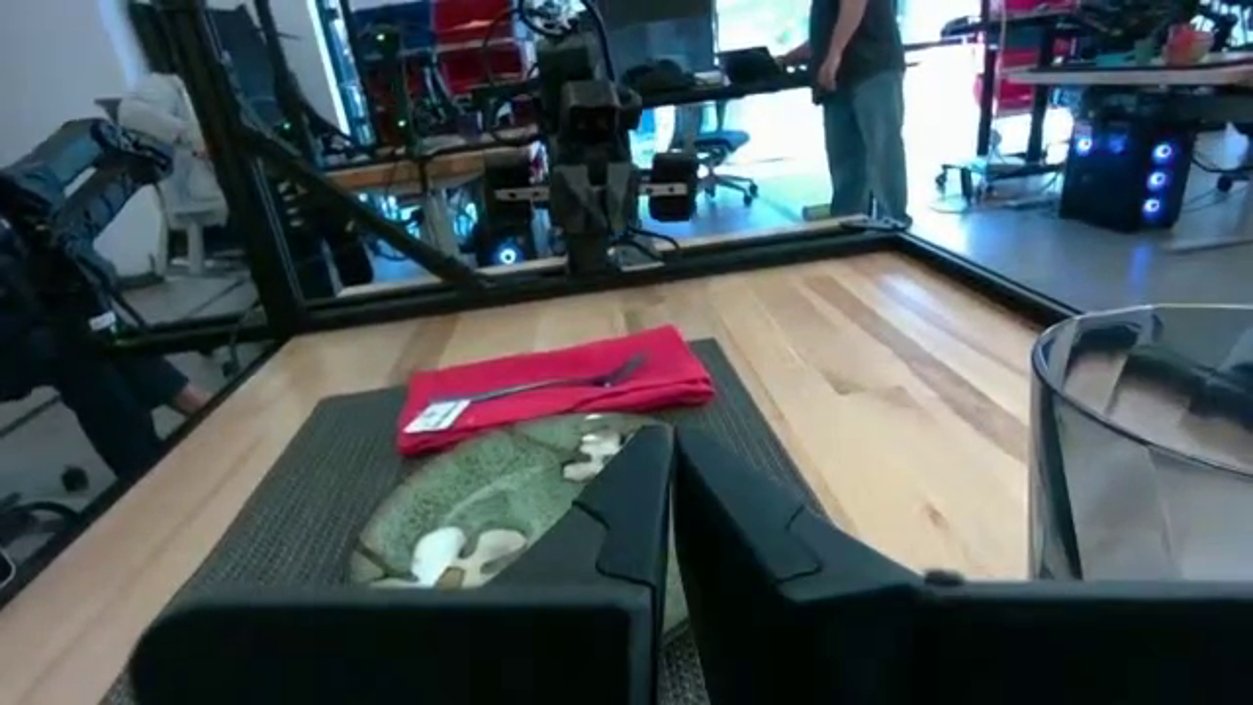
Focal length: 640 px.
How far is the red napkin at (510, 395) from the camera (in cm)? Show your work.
Actual size ~ 23.8 cm
Edge pixels: (402, 415), (699, 362)
Size in pixels = sqrt((699 - 402)**2 + (415 - 362)**2) = 302 px
Depth = focal length * actual size / size in pixels = 640 * 23.8 / 302 = 50.4 cm
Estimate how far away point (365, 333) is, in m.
0.748
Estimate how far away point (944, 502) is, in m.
0.350
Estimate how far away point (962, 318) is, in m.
0.569
